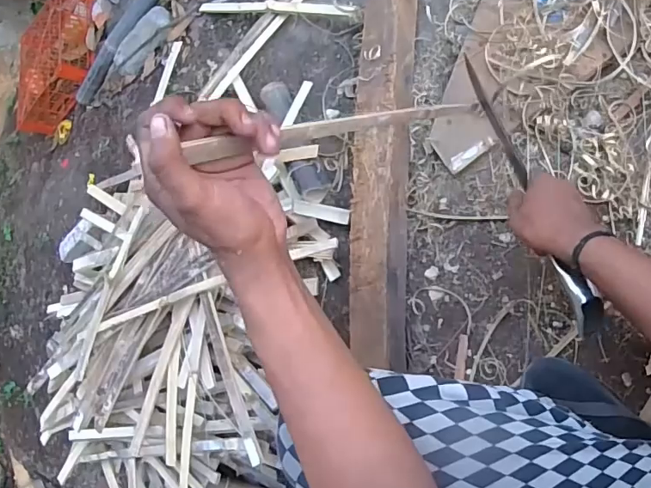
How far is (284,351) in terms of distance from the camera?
0.341 metres

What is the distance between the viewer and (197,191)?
12.29 inches

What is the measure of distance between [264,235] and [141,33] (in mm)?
1106

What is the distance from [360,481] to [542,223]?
0.955ft

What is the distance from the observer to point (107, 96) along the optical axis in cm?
131.8

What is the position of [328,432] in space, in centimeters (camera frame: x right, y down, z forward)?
(-0.1, 12.3, 33.4)

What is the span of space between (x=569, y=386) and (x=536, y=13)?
20.36 inches

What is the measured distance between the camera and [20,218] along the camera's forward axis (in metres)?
1.440

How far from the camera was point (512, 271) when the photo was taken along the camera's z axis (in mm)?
669

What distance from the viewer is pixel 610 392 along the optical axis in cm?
56.9

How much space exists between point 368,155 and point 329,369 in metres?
0.455

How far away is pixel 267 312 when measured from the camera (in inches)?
13.44

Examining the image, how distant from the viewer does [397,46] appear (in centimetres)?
74.7

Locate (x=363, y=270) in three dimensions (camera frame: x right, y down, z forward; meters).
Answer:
(0.053, 0.037, 0.733)

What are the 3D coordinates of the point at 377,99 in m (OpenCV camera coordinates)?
(0.067, -0.210, 0.748)

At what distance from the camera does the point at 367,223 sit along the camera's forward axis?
73.7 cm
